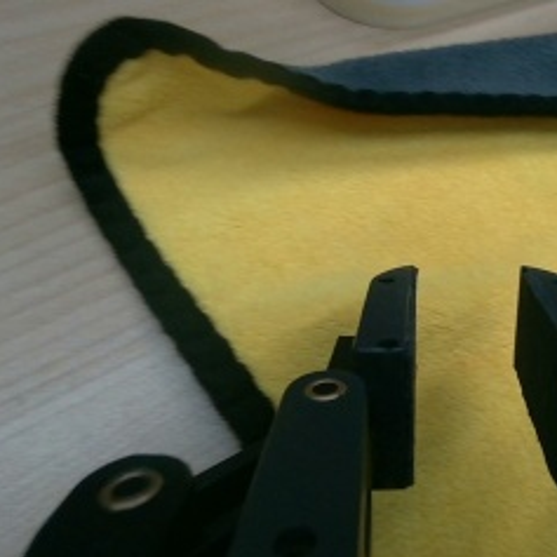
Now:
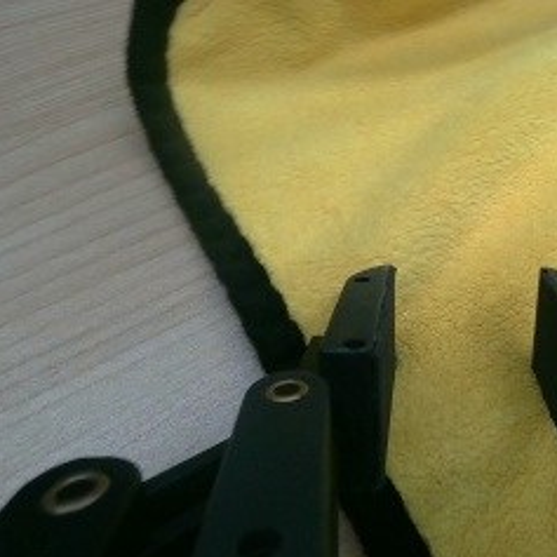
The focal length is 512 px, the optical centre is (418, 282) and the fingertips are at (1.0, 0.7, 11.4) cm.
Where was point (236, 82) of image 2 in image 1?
[168, 135]
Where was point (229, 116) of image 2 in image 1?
[162, 170]
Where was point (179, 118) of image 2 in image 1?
[113, 177]
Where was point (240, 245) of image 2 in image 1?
[183, 297]
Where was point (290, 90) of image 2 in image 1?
[223, 138]
